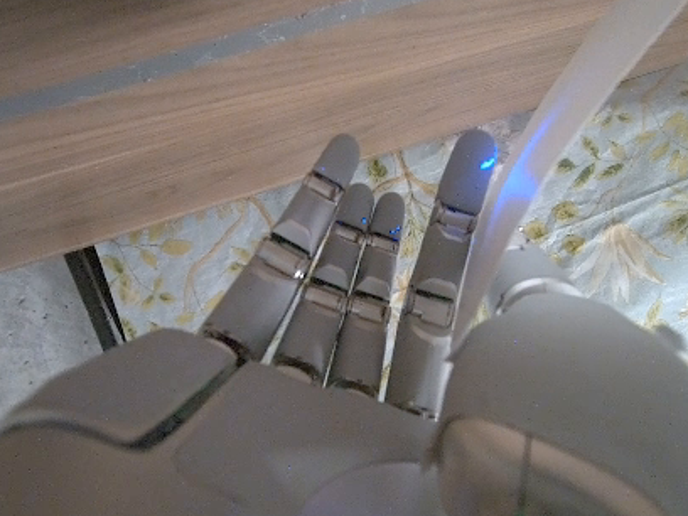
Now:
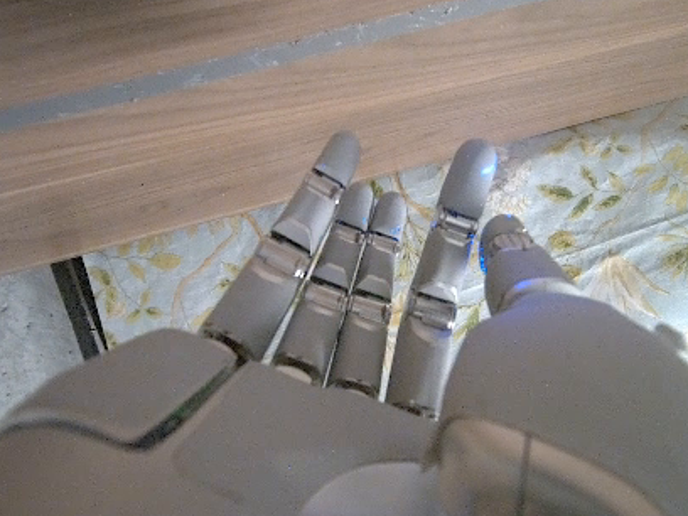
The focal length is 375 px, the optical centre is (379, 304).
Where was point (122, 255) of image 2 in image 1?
[133, 243]
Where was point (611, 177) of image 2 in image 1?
[612, 146]
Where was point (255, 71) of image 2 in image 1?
[263, 48]
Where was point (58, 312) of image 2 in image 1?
[73, 303]
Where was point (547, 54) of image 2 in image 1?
[547, 21]
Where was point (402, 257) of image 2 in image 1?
[407, 234]
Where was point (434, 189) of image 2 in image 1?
[436, 166]
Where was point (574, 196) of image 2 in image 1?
[576, 167]
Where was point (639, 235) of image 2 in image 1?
[642, 202]
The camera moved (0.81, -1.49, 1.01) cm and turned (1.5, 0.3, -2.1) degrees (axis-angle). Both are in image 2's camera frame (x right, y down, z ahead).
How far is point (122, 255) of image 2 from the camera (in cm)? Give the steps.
Same point in image 1: (133, 243)
Lens distortion: small
Corrected for the turn = (133, 243) rotated by (-1.5, -0.3, 2.1) degrees = (133, 244)
Shift in x = 133 − 122 = 11 px
Pixels from centre = 133 − 379 = -246 px
Depth = (focal length × move right − pixels from centre × move ahead) ÷ shift = (375 × 0.81 − (-246) × 1.01) ÷ 11 = (303.75 − (-248.46)) ÷ 11 = 552.21 ÷ 11 = 50.2 cm
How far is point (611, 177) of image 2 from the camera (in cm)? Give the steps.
Same point in image 1: (612, 146)
Lens distortion: small, but non-square pixels can throw off triangulation
Depth by eye ≈ 51.7 cm
